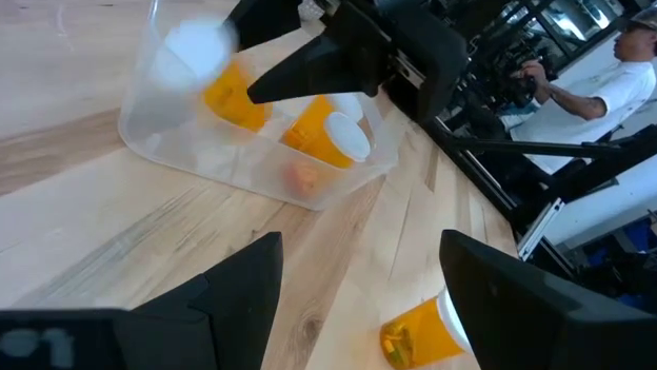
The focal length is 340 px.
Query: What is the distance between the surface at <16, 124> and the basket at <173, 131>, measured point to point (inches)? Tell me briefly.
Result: From the surface at <16, 124> to the basket at <173, 131> it is 2.9 in.
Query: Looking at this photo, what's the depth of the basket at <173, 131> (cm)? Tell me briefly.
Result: The basket at <173, 131> appears at a camera distance of 20.4 cm.
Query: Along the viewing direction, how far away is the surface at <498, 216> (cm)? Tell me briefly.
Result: In this image, the depth of the surface at <498, 216> is roughly 71.1 cm.
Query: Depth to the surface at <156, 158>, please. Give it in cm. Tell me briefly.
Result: The distance between the lens and the surface at <156, 158> is 22.1 cm.
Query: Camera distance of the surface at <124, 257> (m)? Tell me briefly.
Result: In camera coordinates, the surface at <124, 257> has a depth of 0.176 m.
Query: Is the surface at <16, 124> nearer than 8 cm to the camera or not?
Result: No
